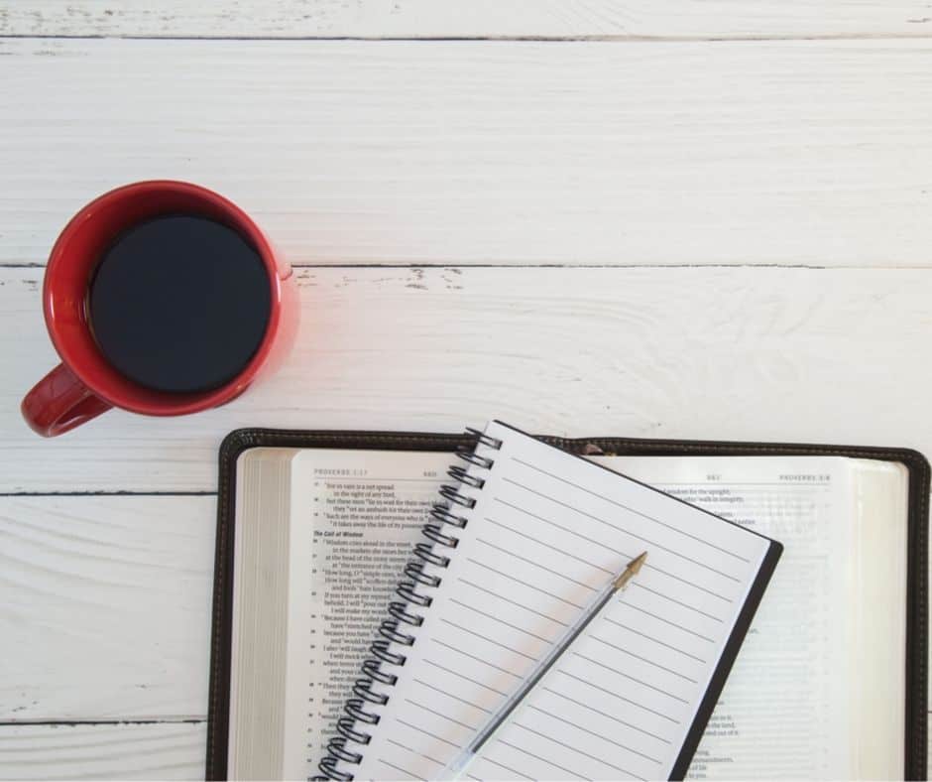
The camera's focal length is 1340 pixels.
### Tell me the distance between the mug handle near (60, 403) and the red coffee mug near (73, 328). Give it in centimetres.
2.8 centimetres or so.

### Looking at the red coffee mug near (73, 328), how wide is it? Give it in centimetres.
8.5 centimetres

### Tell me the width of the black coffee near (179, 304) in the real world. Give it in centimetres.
It measures about 6.8 centimetres.

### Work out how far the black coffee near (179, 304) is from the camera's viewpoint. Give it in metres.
0.505 metres.

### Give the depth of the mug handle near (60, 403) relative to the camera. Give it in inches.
18.9 inches or so.

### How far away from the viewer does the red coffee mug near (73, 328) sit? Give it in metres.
0.485 metres, roughly.

